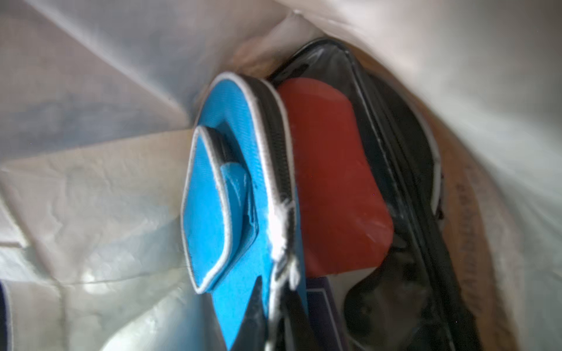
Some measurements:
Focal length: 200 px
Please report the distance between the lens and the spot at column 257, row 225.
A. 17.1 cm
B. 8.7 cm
B
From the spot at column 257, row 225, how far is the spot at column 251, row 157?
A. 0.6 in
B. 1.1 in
B
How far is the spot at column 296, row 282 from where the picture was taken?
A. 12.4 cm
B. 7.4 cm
B
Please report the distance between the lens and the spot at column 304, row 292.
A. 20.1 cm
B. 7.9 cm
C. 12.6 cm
B
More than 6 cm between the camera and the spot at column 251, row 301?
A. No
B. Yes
B
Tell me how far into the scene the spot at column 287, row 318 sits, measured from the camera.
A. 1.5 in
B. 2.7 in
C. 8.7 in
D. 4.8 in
B
